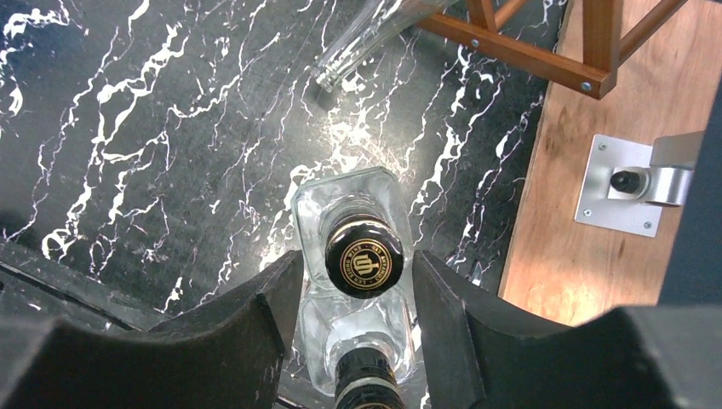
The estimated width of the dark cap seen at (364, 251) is three centimetres.
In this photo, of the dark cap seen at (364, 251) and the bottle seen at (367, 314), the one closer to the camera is the dark cap.
